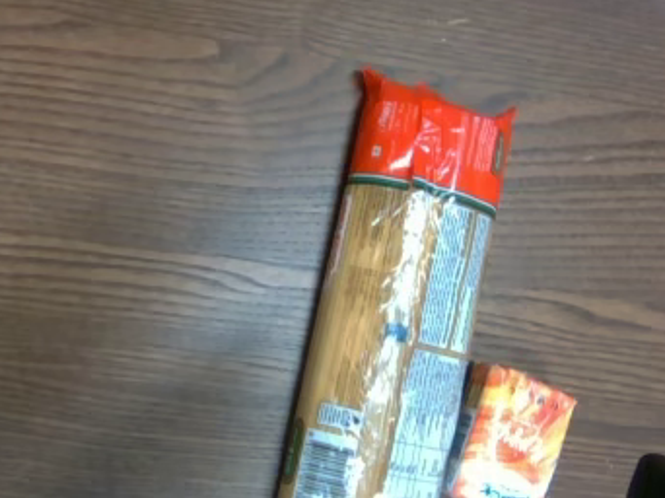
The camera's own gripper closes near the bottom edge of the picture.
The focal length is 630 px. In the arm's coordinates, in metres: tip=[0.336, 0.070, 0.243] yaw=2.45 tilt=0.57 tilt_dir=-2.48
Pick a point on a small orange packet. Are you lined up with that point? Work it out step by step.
Small orange packet: at (518, 411)
Spot straight below the gripper: (217, 375)
Offset right in the picture ~ 0.158 m
Offset up in the picture ~ -0.016 m
Picture right, in the arm's axes = (cos(yaw), sin(yaw)) = (cos(2.45), sin(2.45)) = (-0.770, 0.638)
Picture up, in the arm's axes = (-sin(yaw), cos(yaw)) = (-0.638, -0.770)
Move = offset right * picture right + offset up * picture up = 0.158 * (-0.770, 0.638) + (-0.016) * (-0.638, -0.770) = (-0.111, 0.113) m
Target = tip + move = (0.336, 0.070) + (-0.111, 0.113) = (0.225, 0.183) m
Length of the move = sqrt((-0.111)**2 + 0.113**2) = 0.158 m
Lined up (within 0.02 m)? 0.158 >= 0.02, so no
